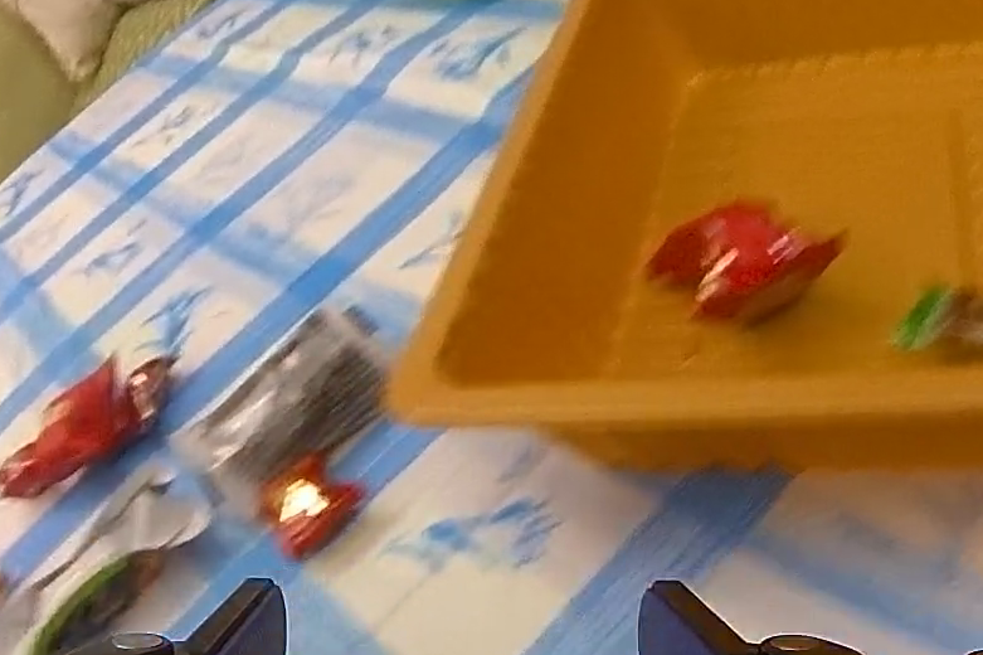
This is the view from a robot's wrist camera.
Q1. Would the gripper need to open less wide for the red snack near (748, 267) than for the orange plastic tray near (915, 73)?
A1. yes

Q2. Is it false that the red snack is bigger than the orange plastic tray near (915, 73) in real life?
A2. yes

